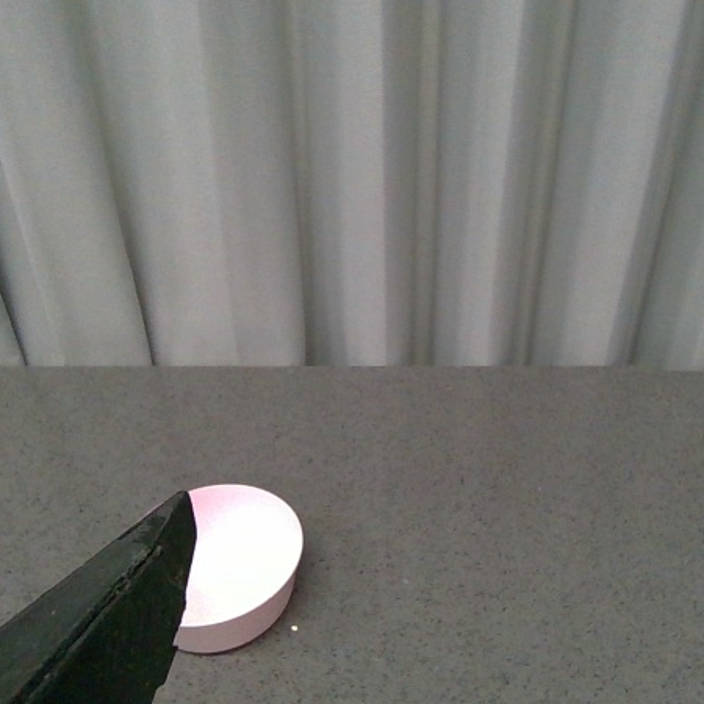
Compute the left/right, up/down and forward/back components of the move to the bowl at column 243, row 568, in the hand frame. (in inches) Number only. Positive means right and up and forward. [-4.5, -11.2, 9.6]
